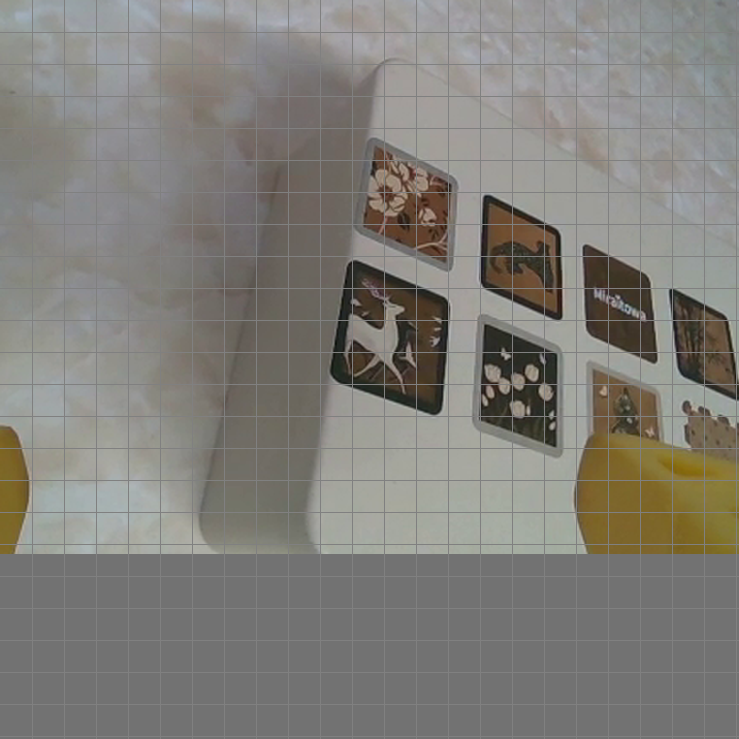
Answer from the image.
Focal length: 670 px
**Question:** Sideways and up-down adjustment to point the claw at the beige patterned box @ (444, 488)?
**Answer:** 41 mm to the right, then 82 mm down

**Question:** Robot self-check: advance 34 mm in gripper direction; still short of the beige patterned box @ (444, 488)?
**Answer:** Yes

